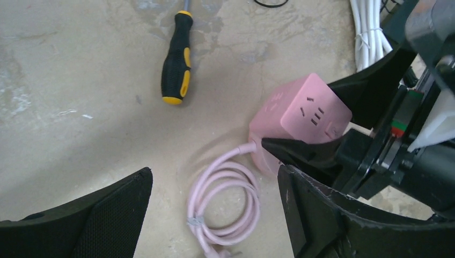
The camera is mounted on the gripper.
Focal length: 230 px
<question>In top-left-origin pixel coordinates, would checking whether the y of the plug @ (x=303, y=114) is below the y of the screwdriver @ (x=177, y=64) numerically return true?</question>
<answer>No</answer>
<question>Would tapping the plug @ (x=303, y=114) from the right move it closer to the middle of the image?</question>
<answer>Yes</answer>
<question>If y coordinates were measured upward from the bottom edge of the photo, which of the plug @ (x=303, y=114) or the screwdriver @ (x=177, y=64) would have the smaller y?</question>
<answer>The plug</answer>
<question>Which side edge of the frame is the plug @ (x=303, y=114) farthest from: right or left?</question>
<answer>Left</answer>
